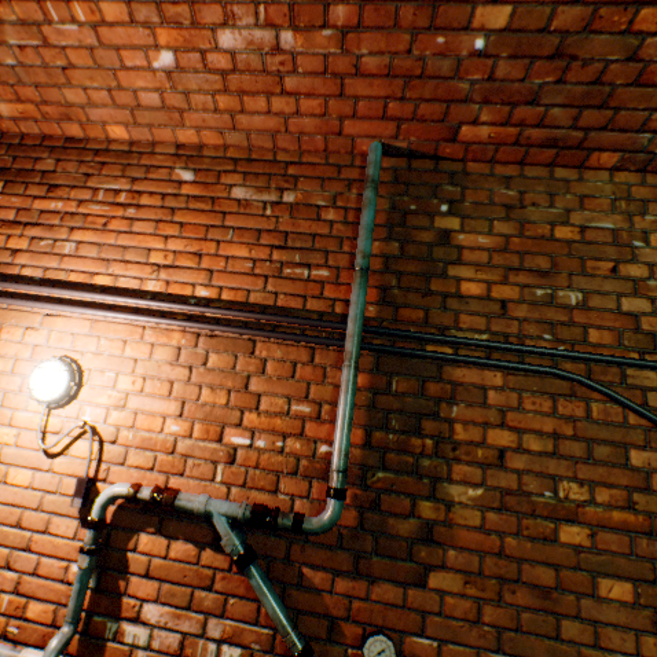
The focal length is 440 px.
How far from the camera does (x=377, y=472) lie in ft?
7.08

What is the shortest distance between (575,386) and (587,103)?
136 cm

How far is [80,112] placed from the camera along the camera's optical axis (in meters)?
2.50

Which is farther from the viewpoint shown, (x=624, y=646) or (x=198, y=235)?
(x=198, y=235)

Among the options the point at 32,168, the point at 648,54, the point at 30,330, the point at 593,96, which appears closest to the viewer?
the point at 648,54

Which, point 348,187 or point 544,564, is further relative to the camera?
point 348,187

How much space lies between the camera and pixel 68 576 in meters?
2.07

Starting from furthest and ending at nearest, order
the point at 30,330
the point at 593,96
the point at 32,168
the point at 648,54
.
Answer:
the point at 32,168, the point at 30,330, the point at 593,96, the point at 648,54

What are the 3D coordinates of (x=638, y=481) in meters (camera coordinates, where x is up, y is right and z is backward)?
(-0.67, 1.37, -2.12)

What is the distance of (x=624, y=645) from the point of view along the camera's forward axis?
1.98 metres

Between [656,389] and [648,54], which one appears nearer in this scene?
[648,54]

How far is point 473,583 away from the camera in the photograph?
2040 mm

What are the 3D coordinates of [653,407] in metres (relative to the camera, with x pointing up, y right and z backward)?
(-0.36, 1.50, -2.20)

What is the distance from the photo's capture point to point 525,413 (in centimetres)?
220

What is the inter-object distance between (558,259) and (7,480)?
3078 mm

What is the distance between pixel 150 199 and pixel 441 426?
2.08m

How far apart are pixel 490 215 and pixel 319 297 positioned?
1040mm

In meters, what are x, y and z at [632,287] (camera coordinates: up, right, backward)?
(0.22, 1.52, -2.34)

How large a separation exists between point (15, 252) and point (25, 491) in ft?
4.52

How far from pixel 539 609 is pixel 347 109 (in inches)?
98.8

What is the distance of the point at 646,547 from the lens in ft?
6.76

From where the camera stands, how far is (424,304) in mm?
2347

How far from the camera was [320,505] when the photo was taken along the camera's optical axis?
2126mm
